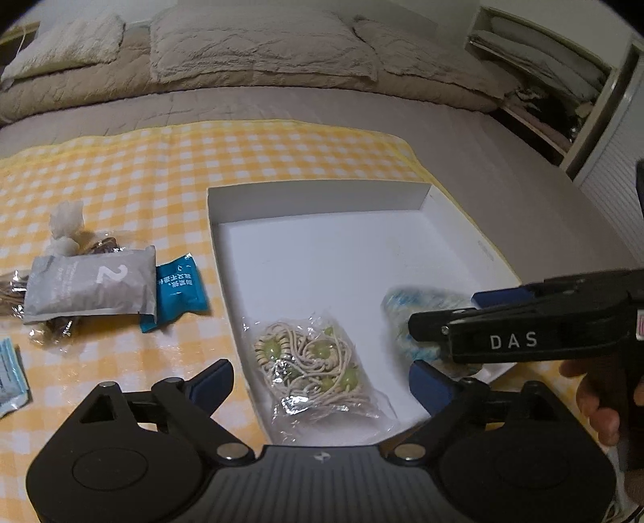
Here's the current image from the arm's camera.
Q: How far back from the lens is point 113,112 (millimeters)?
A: That's 466 mm.
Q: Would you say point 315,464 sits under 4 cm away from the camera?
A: no
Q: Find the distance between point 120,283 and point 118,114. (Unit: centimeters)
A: Roughly 54.5 cm.
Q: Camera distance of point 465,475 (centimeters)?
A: Somewhere near 4.8 cm.
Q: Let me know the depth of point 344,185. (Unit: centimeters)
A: 34.7 cm.
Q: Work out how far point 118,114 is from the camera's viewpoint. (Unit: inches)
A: The depth is 18.1 in.
